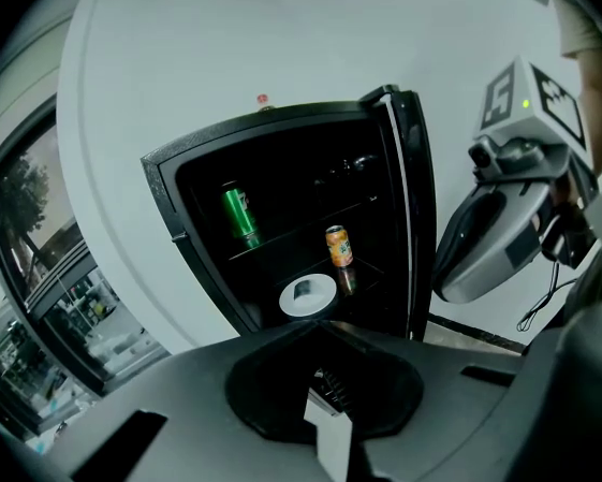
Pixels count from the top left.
I'd like the distance from the camera to point (197, 336). Roughly is fine.
Answer: I'd say 20 inches.
Depth estimate for point (252, 117), please. Roughly is fine.
Answer: The camera is 7 inches from point (252, 117).
i need the depth for the white round plate at pixel (308, 295)
Roughly is fine.
Answer: The white round plate at pixel (308, 295) sits about 15 inches away.
How far into the scene is point (325, 291), counting from the camera? Roughly is fine.
Answer: It's about 15 inches away.
Could you check which is nearer to the camera, point (381, 273) or point (425, 127)?
Answer: I'd say point (425, 127).
How far does the camera sit from point (338, 283)? Roughly is fine.
Answer: Roughly 18 inches.
What's the depth of point (352, 288) in this frame? Roughly is fine.
Answer: The depth is 16 inches.
how far the white round plate at pixel (308, 295) from point (425, 127)
Roughly is fine.
Answer: 16 inches or so.
